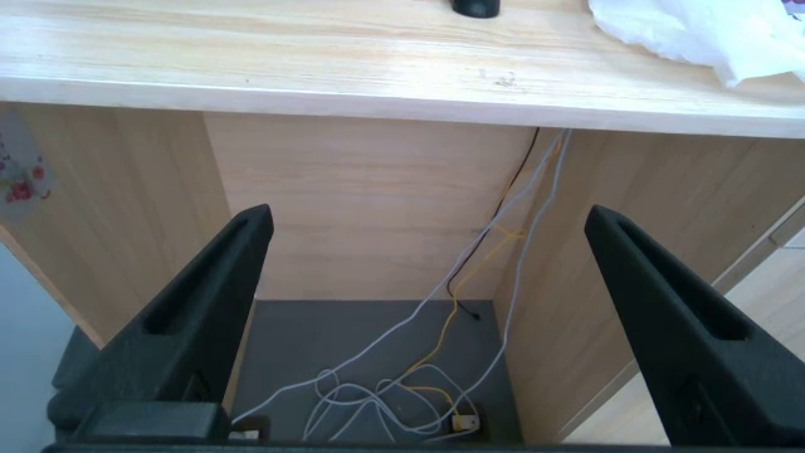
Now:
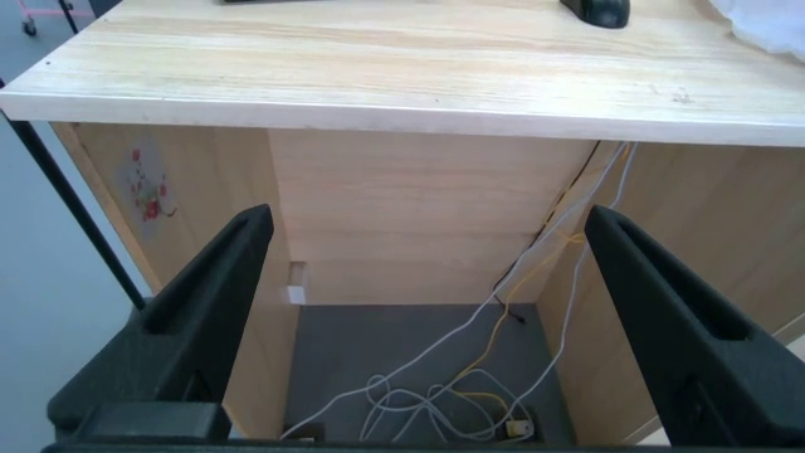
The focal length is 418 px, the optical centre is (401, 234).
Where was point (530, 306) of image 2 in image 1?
[487, 303]
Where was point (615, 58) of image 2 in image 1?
[459, 44]
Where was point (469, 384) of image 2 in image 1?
[419, 379]
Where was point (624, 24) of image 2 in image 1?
[495, 14]
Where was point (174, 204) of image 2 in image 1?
[51, 187]
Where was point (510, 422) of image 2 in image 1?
[455, 416]
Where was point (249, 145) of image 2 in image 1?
[175, 136]
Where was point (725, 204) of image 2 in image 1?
[638, 197]
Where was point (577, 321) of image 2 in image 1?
[523, 316]
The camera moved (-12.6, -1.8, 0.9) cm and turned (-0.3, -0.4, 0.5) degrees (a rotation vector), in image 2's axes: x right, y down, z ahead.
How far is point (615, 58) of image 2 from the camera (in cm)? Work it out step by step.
In image 1: (459, 44)
Lens distortion: small
Corrected for the turn = (459, 44) rotated by (0.3, 0.4, -0.5) degrees = (460, 41)
Disparity in x = 460 - 615 = -155 px
Pixels from centre = 460 - 401 = 59 px
Depth = (focal length * move right - pixels from centre * move ahead) / disparity = (418 * (-12.6) - 59 * 0.9) / (-155) = (-5266.8 - 53.1) / (-155) = -5319.9 / (-155) = 34.3 cm
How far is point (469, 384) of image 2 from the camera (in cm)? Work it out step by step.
In image 1: (419, 379)
Lens distortion: small
Corrected for the turn = (419, 379) rotated by (0.3, 0.4, -0.5) degrees = (423, 376)
Disparity in x = 423 - 469 = -46 px
Pixels from centre = 423 - 401 = 22 px
Depth = (focal length * move right - pixels from centre * move ahead) / disparity = (418 * (-12.6) - 22 * 0.9) / (-46) = (-5266.8 - 19.8) / (-46) = -5286.6 / (-46) = 114.9 cm
